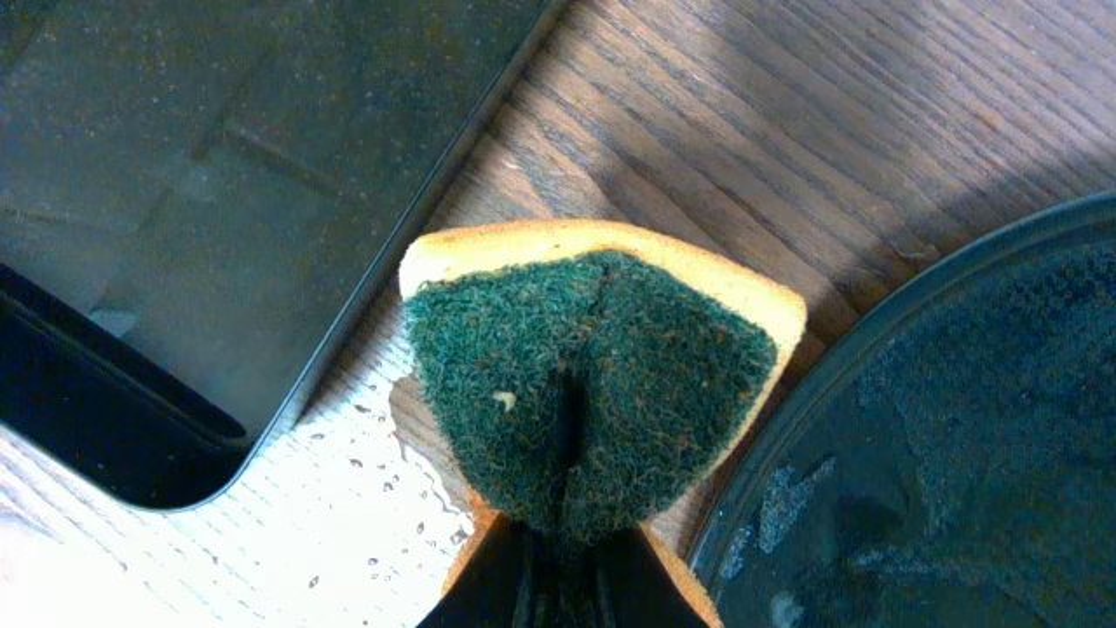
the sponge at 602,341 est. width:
4.9 centimetres
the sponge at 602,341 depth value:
7.5 centimetres
